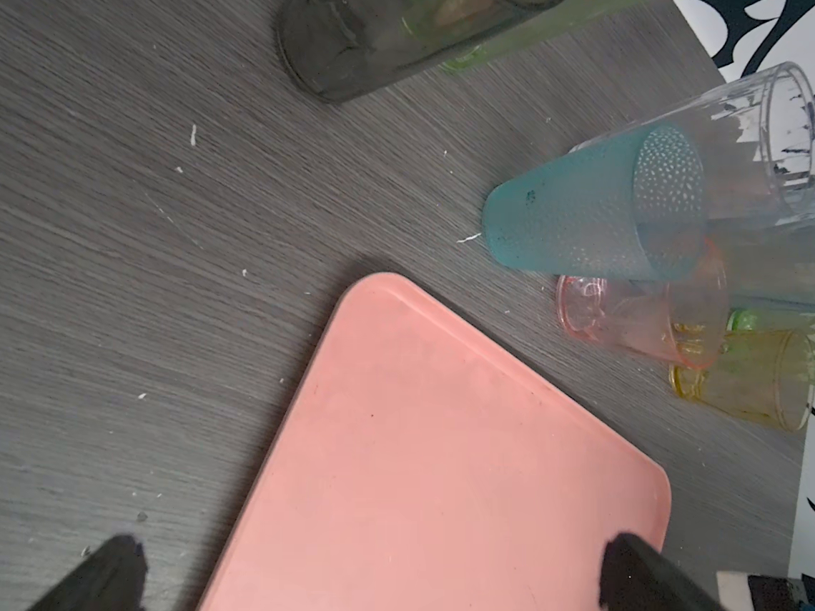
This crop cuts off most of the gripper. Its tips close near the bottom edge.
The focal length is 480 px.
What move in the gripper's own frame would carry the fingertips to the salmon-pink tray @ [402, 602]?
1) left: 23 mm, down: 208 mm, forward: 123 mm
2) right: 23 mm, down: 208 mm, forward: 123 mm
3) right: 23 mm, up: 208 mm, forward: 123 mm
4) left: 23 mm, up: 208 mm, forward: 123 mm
2) right: 23 mm, down: 208 mm, forward: 123 mm

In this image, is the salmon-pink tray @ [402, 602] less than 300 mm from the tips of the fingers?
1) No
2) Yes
2) Yes

